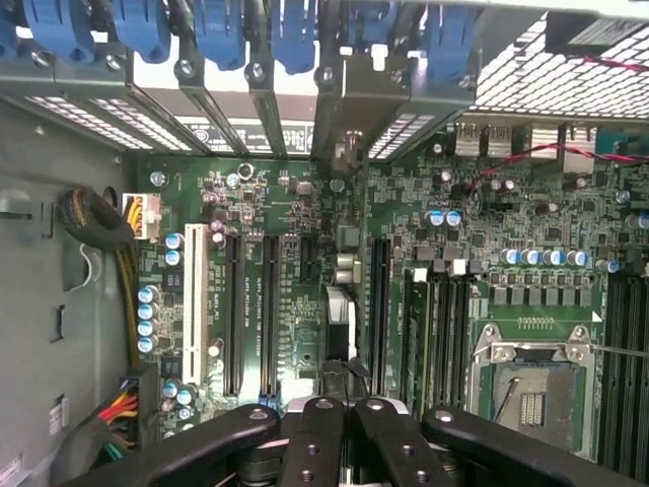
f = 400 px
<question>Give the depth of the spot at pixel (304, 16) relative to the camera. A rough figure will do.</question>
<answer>~101mm.</answer>
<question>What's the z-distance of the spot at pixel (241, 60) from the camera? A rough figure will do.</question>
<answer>~110mm.</answer>
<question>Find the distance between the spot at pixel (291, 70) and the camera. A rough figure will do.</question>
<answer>~112mm.</answer>
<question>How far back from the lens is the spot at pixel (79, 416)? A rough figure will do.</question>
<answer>~180mm.</answer>
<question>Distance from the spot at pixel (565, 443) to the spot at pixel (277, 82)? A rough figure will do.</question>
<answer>~260mm.</answer>
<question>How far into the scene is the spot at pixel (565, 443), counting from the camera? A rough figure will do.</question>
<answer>~238mm.</answer>
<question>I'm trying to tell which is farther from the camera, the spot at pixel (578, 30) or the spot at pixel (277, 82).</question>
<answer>The spot at pixel (277, 82).</answer>
